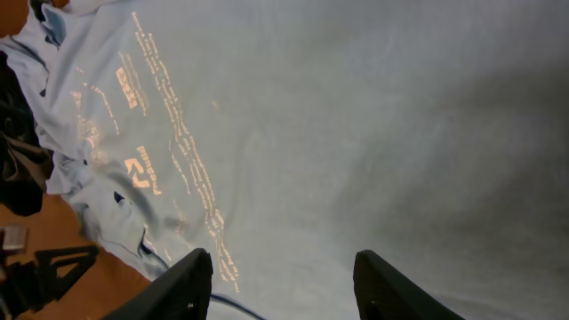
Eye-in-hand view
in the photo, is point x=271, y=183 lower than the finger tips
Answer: no
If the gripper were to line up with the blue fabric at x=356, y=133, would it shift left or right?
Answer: right
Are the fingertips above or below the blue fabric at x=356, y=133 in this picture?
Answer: below
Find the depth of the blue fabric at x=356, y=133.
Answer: 15.2cm
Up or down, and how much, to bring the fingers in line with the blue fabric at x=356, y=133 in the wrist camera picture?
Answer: up 2.0cm
